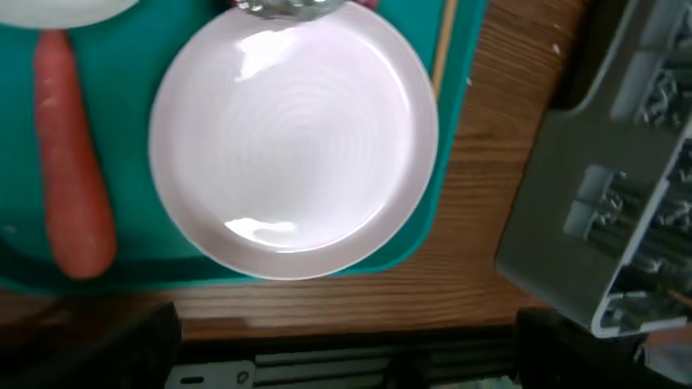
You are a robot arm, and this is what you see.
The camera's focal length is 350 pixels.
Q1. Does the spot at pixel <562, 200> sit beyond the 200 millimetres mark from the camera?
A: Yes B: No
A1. A

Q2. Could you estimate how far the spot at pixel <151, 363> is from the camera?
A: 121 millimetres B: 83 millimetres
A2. B

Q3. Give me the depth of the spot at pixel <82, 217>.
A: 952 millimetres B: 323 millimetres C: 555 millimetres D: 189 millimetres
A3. D

